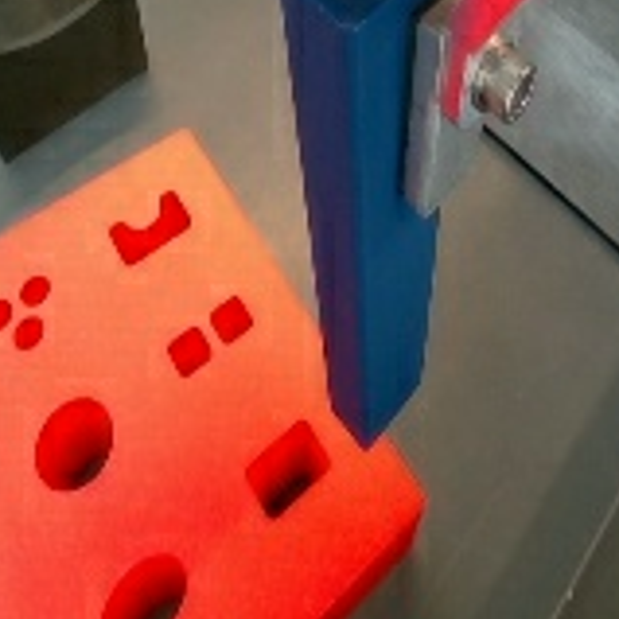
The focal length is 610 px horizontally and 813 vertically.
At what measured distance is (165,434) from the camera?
30.2cm

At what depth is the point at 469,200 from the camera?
43.4 cm

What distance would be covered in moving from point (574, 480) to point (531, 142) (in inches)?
7.71

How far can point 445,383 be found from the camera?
1.217ft

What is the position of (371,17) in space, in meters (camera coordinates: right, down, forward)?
(0.011, -0.037, 0.101)

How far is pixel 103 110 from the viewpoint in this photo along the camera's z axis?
46.6 centimetres

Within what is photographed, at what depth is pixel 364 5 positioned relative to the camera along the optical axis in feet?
0.334

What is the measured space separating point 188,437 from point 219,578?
5.3cm

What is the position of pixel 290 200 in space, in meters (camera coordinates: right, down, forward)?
(-0.013, -0.058, 0.431)

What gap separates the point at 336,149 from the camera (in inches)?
4.96

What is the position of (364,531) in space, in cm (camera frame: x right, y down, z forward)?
(2.5, 7.6, 28.3)

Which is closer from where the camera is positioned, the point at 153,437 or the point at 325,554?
the point at 325,554

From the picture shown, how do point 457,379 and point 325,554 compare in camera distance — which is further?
point 457,379

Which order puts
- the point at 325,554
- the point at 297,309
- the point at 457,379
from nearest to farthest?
the point at 325,554 → the point at 297,309 → the point at 457,379

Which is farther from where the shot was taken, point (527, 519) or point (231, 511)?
point (527, 519)

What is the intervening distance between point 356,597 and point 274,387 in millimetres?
86

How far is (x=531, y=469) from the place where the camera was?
0.347 metres

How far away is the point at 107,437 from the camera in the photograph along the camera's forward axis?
324 millimetres

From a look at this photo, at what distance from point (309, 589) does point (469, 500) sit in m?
0.112

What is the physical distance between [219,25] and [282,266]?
199mm

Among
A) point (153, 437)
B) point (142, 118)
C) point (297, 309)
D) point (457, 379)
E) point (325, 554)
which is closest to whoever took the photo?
point (325, 554)

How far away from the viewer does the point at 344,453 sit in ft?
0.979

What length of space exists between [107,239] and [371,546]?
193 millimetres
